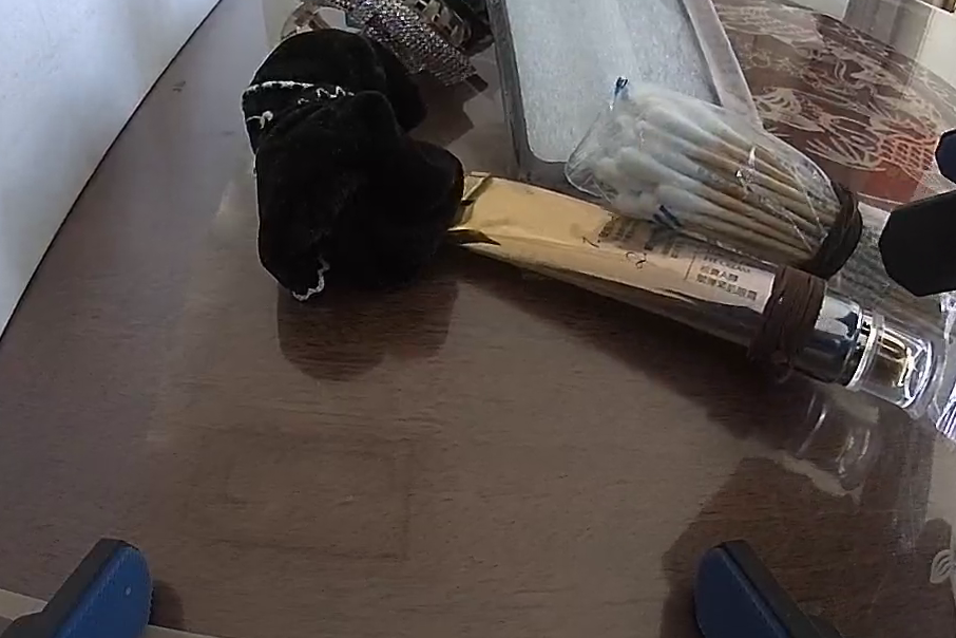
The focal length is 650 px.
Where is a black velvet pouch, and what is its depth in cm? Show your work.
Pixel: (356, 199)
Opposite edges: (255, 171), (443, 149)
Size in the image = √((443 - 255)² + (171 - 149)²) = 189 px
Actual size ≈ 4.5 cm
Distance from the camera = focal length × actual size / size in the image = 650 × 4.5 / 189 = 15.5 cm
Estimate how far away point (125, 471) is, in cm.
12.8
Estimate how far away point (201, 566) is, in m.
0.12
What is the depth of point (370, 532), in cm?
12.1
